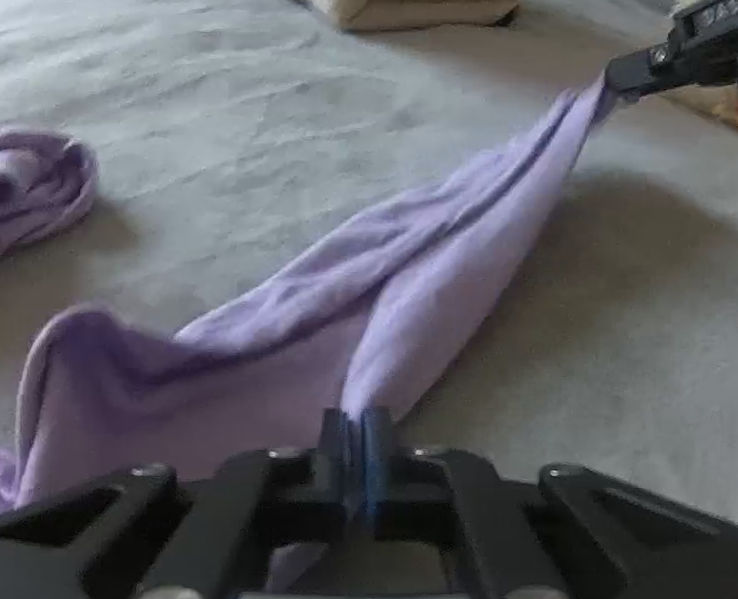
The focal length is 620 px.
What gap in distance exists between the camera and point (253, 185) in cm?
27.6

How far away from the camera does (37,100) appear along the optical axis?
330mm

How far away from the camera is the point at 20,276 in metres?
0.213

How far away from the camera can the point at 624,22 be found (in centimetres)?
57.6

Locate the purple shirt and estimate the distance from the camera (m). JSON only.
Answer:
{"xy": [412, 239], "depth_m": 0.216}

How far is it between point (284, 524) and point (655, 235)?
25.1 centimetres

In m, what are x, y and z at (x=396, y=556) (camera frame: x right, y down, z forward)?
(0.007, 0.066, 0.150)

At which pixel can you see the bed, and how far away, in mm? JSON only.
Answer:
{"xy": [212, 56], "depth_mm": 397}

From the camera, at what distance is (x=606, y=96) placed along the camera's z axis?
0.922ft

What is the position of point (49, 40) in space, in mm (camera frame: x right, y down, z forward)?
(-246, -198, 406)

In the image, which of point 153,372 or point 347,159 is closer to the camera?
point 153,372

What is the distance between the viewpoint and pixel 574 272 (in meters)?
0.253

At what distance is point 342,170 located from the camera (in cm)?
29.6

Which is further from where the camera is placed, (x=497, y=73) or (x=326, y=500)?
(x=497, y=73)

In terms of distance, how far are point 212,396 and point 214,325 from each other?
0.081 ft

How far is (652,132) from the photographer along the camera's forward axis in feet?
1.266

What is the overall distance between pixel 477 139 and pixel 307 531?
28.4 centimetres

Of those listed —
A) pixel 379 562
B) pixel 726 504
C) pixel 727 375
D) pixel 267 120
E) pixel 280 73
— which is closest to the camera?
pixel 379 562

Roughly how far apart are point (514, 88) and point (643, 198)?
14.5 cm
